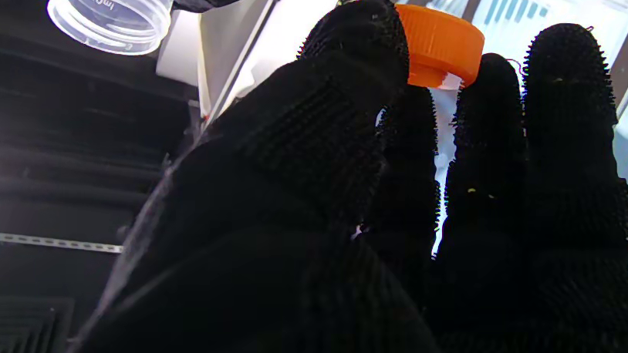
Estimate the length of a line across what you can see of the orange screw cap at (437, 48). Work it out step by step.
Real size: about 2.4 cm
Edges: (434, 88), (441, 11)
Apparent size = sqrt((441 - 434)^2 + (88 - 11)^2) = 77 px
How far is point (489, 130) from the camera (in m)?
0.131
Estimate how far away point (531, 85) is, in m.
0.114
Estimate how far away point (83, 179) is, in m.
2.500
